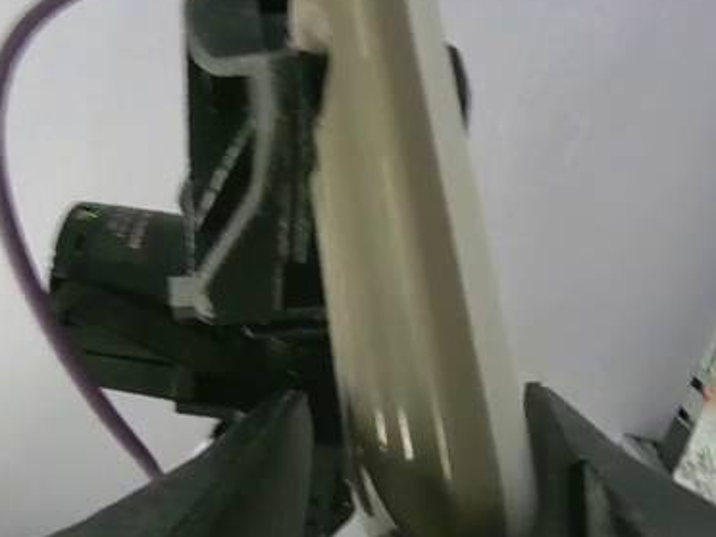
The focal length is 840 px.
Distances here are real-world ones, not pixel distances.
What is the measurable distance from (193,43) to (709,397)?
548 mm

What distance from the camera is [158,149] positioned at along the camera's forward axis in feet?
2.248

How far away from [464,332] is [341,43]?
5.9 centimetres

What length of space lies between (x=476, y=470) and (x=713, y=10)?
26.01 inches

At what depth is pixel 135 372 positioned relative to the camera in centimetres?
32.5

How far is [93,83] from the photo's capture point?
26.46 inches

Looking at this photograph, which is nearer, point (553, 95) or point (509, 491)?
point (509, 491)

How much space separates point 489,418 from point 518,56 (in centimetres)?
60.1

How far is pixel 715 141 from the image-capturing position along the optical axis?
2.273 feet

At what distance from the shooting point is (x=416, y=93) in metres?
0.134

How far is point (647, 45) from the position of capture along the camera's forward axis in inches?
26.40

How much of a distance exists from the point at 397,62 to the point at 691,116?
0.622 meters

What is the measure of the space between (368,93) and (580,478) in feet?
0.233

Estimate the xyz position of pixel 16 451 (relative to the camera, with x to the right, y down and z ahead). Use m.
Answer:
(-0.303, 0.163, 0.755)

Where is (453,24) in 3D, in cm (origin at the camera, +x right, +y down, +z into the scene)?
(7.7, -19.3, 66.4)

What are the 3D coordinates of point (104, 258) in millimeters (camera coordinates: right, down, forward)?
(-88, -3, 298)

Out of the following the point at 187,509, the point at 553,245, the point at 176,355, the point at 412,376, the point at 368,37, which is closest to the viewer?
the point at 187,509

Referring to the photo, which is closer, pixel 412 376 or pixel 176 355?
pixel 412 376

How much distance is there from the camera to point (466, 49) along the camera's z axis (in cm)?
67.0

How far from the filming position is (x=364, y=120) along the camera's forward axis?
0.138 meters

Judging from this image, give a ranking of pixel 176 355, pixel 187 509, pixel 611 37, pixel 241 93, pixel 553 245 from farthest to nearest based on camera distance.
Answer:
pixel 553 245, pixel 611 37, pixel 176 355, pixel 241 93, pixel 187 509

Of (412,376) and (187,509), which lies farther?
(412,376)

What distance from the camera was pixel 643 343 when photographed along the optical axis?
74.1 centimetres
